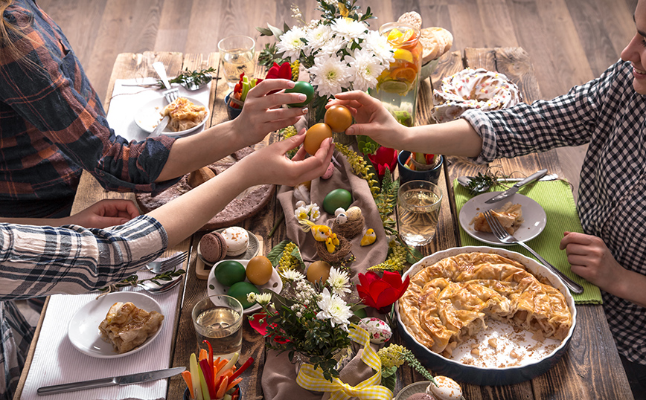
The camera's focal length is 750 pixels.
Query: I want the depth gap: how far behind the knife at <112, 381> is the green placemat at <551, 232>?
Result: Approximately 21 centimeters
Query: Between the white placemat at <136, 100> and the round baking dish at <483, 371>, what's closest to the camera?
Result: The round baking dish
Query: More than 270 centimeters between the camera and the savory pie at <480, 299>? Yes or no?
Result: No
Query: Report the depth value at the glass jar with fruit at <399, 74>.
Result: Approximately 136 centimeters
